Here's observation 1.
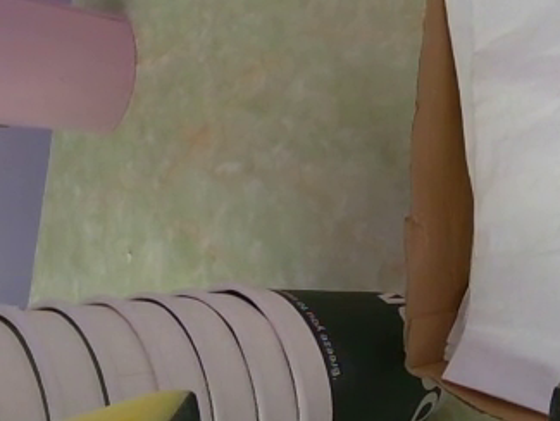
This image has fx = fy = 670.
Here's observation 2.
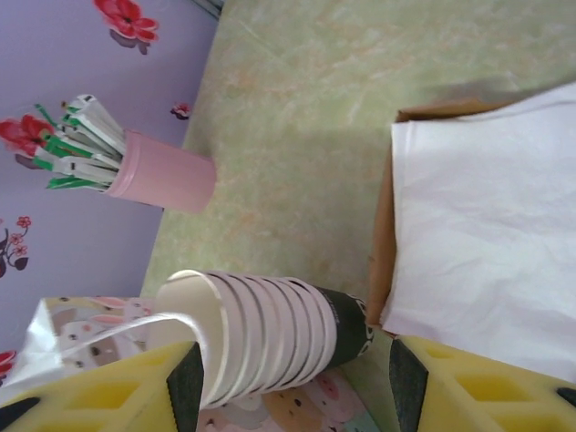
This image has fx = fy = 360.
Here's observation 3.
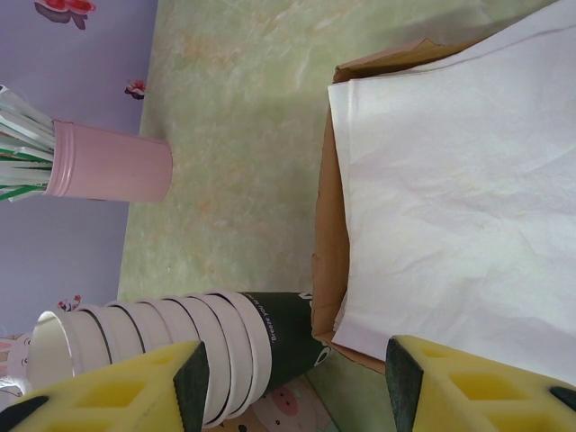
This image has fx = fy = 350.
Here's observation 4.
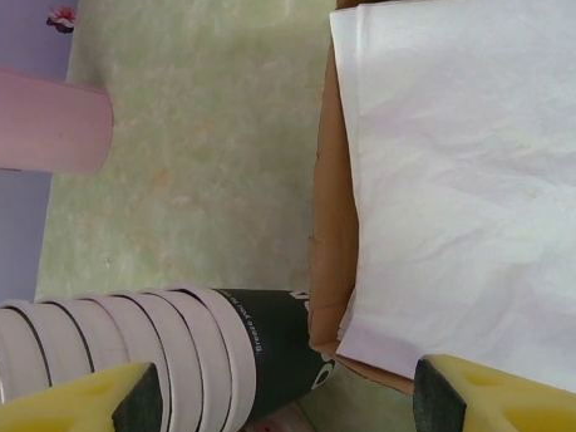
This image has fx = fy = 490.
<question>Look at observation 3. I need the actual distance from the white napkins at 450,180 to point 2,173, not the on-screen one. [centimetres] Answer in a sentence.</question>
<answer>Taking depth into account, the white napkins at 450,180 and point 2,173 are 46.4cm apart.</answer>
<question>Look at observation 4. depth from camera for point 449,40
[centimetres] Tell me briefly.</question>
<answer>The picture puts point 449,40 at a depth of 24.7cm.</answer>
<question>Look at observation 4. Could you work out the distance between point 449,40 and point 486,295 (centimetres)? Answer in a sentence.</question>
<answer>The segment joining point 449,40 and point 486,295 has a length of 12.8cm.</answer>
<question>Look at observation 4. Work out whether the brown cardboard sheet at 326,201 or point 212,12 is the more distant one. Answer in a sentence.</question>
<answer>In terms of distance to the camera, between the brown cardboard sheet at 326,201 and point 212,12 the larger belongs to point 212,12.</answer>
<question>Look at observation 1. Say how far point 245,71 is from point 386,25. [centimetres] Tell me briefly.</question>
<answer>The distance from point 245,71 to point 386,25 is 12.5cm.</answer>
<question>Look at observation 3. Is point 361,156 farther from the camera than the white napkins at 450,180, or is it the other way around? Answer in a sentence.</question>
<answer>Checking point 361,156 against the white napkins at 450,180, the farther from the camera turns out to be point 361,156.</answer>
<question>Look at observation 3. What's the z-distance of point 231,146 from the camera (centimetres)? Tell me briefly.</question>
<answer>Point 231,146 is at a depth of 43.7cm.</answer>
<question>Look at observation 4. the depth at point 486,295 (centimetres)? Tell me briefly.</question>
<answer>The camera sees point 486,295 at a depth of 23.3cm.</answer>
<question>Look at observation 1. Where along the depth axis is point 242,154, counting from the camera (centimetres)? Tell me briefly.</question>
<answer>The estimated depth of point 242,154 from the camera is 44.9cm.</answer>
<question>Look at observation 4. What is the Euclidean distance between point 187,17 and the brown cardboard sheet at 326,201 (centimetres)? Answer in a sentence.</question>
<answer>distance from point 187,17 to the brown cardboard sheet at 326,201 is roughly 28.0cm</answer>
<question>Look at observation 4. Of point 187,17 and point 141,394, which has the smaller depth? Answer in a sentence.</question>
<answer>Between point 187,17 and point 141,394, the one that comes first in depth is point 141,394.</answer>
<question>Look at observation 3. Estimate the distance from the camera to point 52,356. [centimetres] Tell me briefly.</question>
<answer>Along the camera's viewing axis, point 52,356 is 19.0cm out.</answer>
